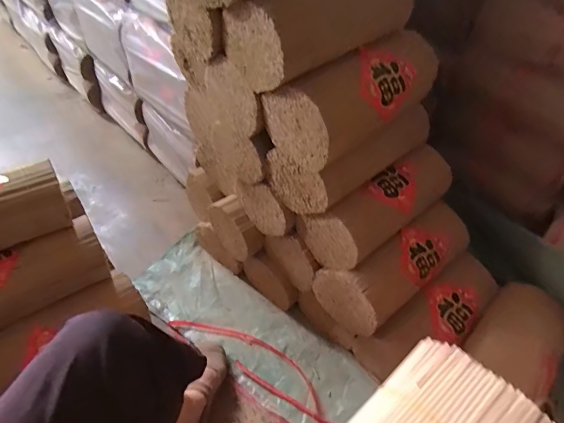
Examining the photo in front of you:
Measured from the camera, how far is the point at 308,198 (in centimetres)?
69.8

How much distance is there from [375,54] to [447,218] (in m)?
0.394

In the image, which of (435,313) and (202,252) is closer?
(435,313)

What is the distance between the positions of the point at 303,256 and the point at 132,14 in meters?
0.727

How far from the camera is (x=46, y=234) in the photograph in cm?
74.8

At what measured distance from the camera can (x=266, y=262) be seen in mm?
902

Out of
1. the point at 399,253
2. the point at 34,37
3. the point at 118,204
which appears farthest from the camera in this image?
the point at 34,37

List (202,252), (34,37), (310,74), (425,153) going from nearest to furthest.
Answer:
(310,74), (425,153), (202,252), (34,37)

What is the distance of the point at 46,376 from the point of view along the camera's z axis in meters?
0.343

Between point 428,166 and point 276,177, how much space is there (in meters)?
0.374

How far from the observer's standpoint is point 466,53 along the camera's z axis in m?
0.893

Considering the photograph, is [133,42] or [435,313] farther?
[133,42]

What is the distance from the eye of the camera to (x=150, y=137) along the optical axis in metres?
1.248

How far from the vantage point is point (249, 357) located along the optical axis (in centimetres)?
83.2

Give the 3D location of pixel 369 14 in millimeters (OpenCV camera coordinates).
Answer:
(135, -304, 622)

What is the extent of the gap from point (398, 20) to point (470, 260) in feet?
1.667

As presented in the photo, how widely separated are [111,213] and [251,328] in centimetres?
53.8

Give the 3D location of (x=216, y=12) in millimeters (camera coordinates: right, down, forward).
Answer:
(-95, -288, 585)

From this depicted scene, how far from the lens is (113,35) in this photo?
114.8cm

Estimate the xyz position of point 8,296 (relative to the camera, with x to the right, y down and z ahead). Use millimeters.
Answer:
(-492, 152, 726)

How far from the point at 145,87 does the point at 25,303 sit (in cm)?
63.3

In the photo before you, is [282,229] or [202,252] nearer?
[282,229]

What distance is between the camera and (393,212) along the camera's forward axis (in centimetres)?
76.7
